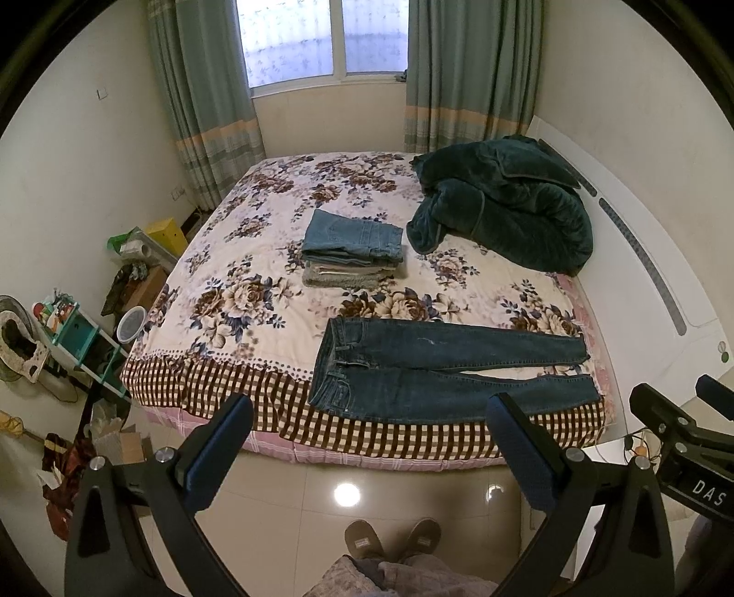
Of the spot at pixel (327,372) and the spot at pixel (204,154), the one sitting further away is the spot at pixel (204,154).
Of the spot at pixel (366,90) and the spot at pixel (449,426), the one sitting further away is the spot at pixel (366,90).
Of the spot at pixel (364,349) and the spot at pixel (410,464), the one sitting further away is the spot at pixel (364,349).
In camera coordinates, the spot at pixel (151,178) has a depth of 1578mm.
